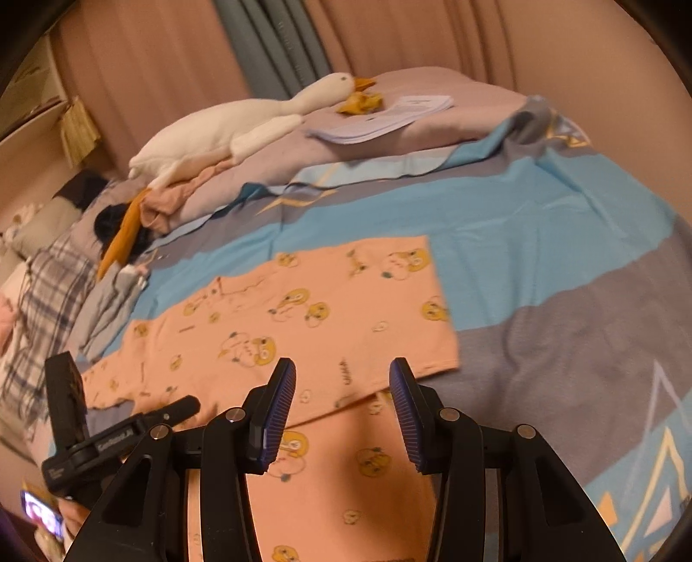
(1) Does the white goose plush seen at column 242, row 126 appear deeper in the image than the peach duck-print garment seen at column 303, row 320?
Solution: yes
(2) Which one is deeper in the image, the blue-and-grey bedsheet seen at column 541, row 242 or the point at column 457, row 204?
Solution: In terms of distance to the camera, between the point at column 457, row 204 and the blue-and-grey bedsheet seen at column 541, row 242 the larger belongs to the point at column 457, row 204.
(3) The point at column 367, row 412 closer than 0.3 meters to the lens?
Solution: yes
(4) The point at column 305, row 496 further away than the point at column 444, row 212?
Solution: no
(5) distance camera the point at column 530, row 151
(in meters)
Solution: Along the camera's viewing axis, the point at column 530, row 151 is 0.324 meters out.
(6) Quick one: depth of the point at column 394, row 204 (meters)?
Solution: The distance from the camera to the point at column 394, row 204 is 0.350 meters.
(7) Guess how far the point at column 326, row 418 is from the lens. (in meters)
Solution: The distance from the camera to the point at column 326, row 418 is 0.196 meters.
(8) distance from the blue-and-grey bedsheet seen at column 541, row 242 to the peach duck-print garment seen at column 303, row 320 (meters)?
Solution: Going straight from the blue-and-grey bedsheet seen at column 541, row 242 to the peach duck-print garment seen at column 303, row 320 covers 0.269 meters.
